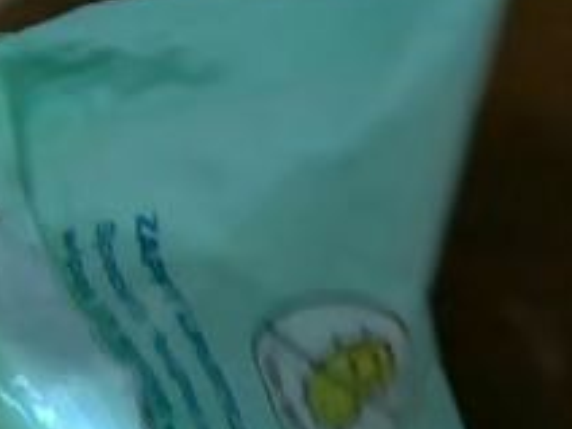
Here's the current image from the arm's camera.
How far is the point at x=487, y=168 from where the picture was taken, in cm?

Approx. 8.9 cm.

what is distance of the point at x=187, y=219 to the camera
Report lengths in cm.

Approx. 6.9 cm.

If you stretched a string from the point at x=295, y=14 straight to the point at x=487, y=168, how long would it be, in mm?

Approx. 27 mm.

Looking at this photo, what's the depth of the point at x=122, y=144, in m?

Approx. 0.070 m.

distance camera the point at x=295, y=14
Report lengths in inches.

Approx. 2.9 in.

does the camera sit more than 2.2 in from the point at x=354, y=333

Yes.

